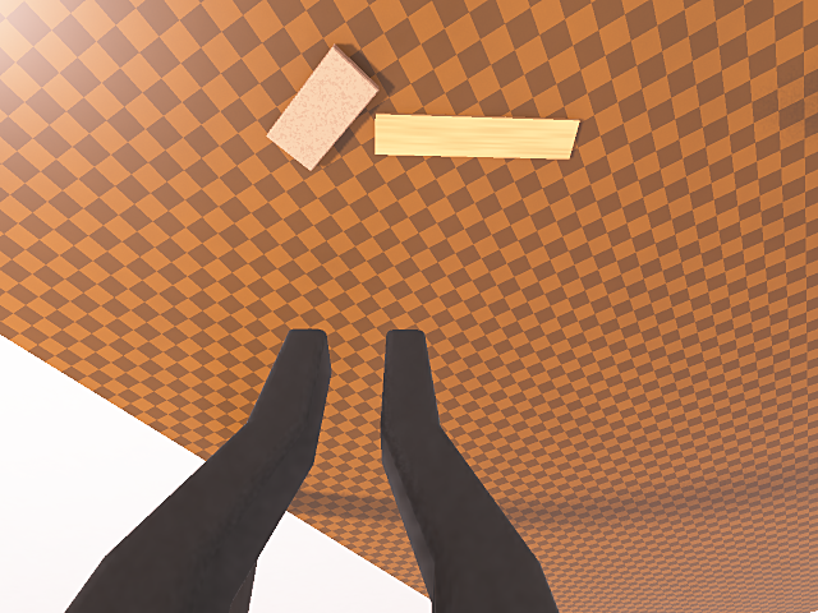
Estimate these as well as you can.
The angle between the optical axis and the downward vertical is 39°.
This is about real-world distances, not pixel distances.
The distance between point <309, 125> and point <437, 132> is 8 centimeters.
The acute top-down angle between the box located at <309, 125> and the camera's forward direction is 48°.
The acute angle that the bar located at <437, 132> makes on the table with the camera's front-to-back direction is 82°.
